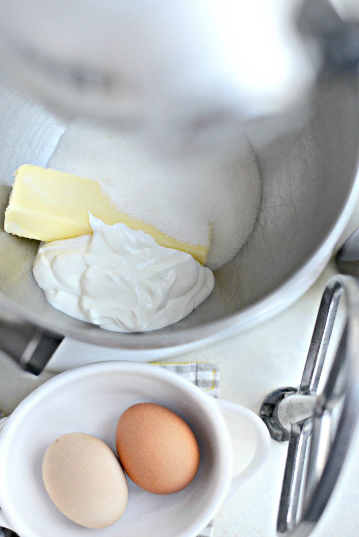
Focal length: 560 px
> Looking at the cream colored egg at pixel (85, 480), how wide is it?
48 mm
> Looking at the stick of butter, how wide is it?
38 mm
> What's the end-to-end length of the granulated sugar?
136 mm
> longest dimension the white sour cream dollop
104 mm
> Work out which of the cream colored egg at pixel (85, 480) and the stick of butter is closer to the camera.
The cream colored egg
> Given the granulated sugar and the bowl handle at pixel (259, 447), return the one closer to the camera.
The bowl handle
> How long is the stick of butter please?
121 mm
